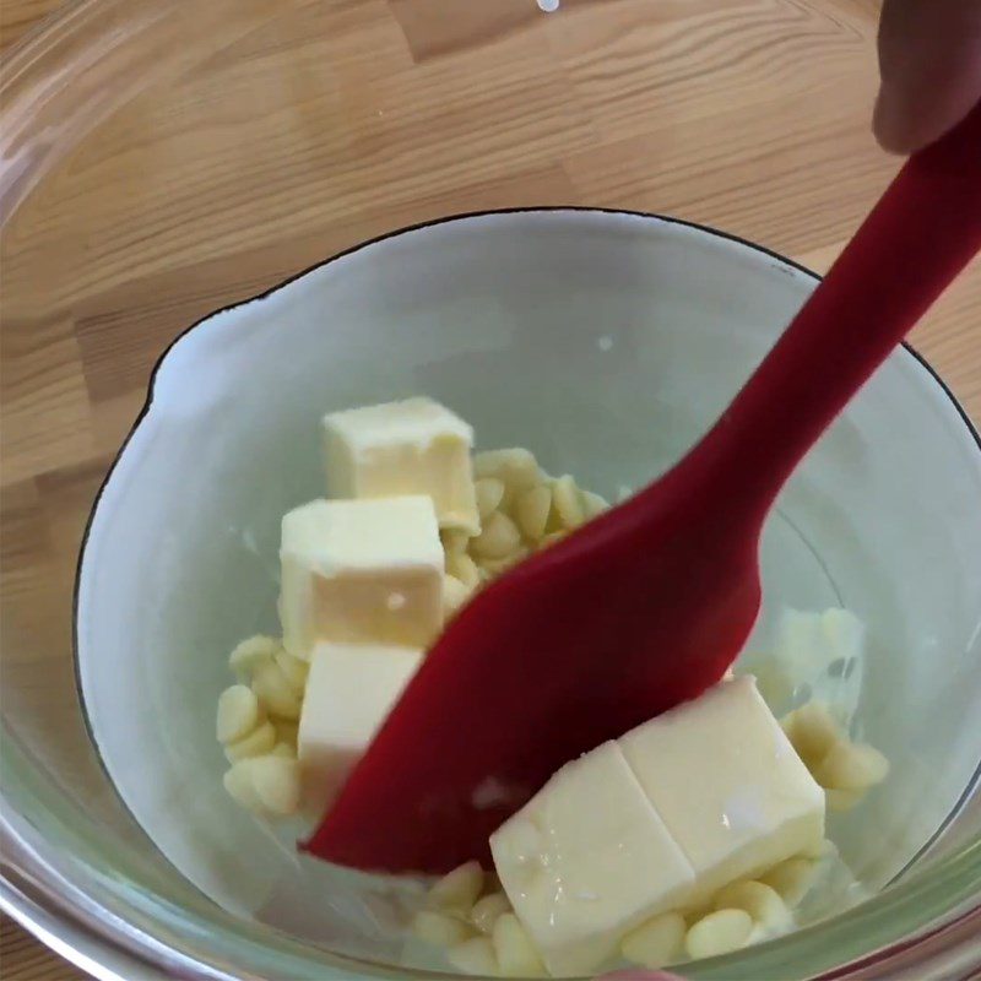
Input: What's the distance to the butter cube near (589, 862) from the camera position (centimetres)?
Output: ~29.7 cm
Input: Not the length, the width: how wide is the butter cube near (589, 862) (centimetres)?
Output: ~3.3 cm
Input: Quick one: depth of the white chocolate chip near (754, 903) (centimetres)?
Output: ~30.1 cm
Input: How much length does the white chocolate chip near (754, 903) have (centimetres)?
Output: ~1.2 cm
